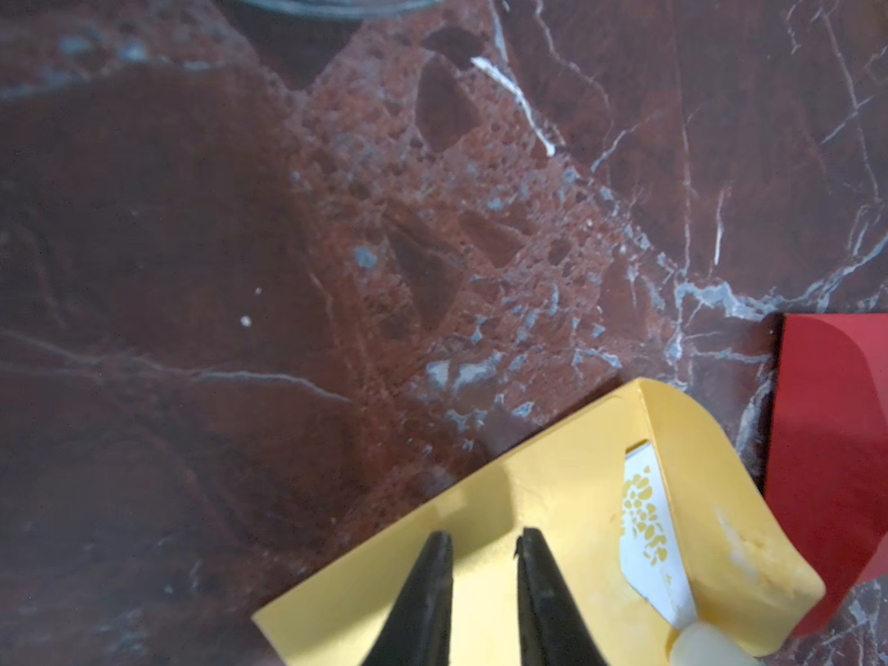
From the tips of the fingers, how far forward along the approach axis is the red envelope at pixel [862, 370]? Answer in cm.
3.6 centimeters.
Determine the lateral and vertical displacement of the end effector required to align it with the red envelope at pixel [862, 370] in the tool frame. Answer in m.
0.116 meters right, 0.027 meters up.
